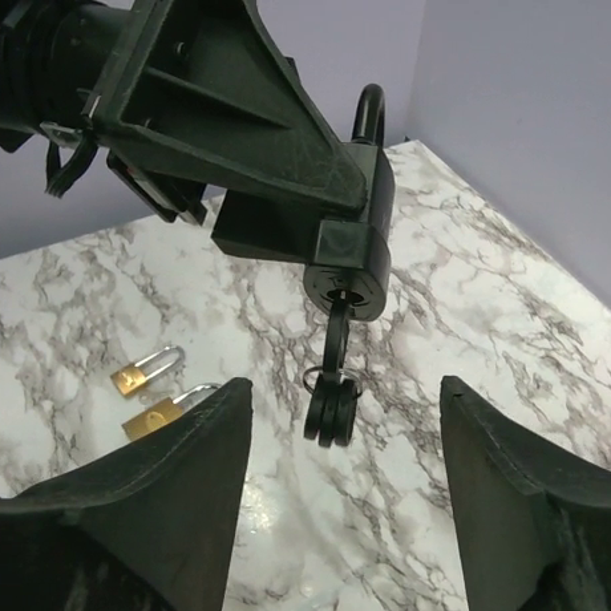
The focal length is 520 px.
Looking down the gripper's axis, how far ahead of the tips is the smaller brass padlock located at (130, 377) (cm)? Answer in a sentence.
Only counting the approach direction, the smaller brass padlock located at (130, 377) is forward of the fingertip plane by 21.3 cm.
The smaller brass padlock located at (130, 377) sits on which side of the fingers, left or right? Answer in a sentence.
The side of the gripper that the smaller brass padlock located at (130, 377) is on is the left.
